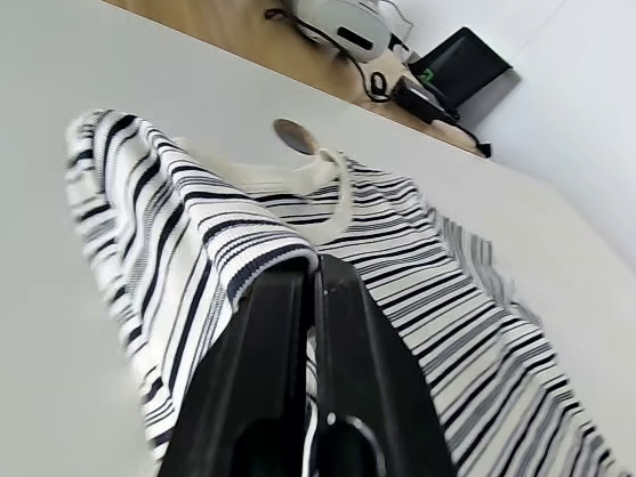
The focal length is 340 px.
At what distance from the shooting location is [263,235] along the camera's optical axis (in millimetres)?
95

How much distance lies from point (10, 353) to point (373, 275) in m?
0.19

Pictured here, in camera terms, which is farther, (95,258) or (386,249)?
(386,249)

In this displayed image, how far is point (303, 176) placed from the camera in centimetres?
28.0

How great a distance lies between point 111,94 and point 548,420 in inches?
14.77

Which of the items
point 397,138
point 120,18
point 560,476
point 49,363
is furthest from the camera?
point 397,138

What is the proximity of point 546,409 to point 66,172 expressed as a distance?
341 mm

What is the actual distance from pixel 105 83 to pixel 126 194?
120 mm

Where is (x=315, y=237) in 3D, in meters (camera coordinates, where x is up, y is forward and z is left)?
(0.000, 0.240, 0.002)

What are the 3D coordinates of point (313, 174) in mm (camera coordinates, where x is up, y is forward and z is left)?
(54, 290, 4)

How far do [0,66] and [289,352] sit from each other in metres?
0.26

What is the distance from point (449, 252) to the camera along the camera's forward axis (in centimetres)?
31.9

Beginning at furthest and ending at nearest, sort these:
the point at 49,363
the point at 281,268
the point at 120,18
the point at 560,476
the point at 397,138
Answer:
the point at 397,138 > the point at 120,18 > the point at 560,476 > the point at 49,363 > the point at 281,268

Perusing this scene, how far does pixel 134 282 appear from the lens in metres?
0.15

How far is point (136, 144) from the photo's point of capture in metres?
0.17

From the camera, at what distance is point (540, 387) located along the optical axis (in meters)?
0.26

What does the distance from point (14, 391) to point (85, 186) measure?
9.8 cm

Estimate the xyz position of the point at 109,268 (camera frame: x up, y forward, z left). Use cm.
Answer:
(-1.4, 15.7, 9.4)

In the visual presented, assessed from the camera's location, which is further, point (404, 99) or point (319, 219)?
point (404, 99)

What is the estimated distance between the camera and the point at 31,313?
0.13 m

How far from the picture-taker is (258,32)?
47.0 cm

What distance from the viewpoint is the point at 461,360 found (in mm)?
230
